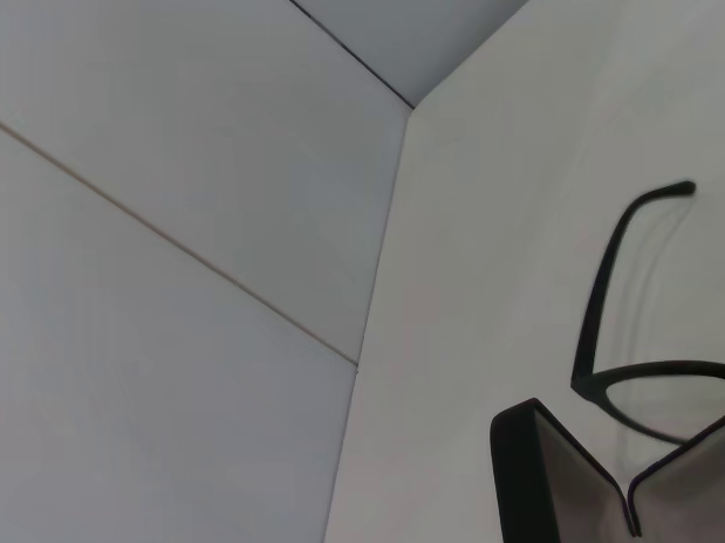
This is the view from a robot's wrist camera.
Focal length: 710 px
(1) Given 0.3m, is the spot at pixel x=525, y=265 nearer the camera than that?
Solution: nope
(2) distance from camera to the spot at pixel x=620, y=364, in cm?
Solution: about 32.5cm
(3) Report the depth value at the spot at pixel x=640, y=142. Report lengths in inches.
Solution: about 16.3in
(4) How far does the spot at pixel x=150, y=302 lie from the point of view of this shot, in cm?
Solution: about 41.3cm
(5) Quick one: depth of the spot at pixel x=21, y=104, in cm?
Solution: about 41.8cm
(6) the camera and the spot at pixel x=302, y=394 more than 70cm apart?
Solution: nope
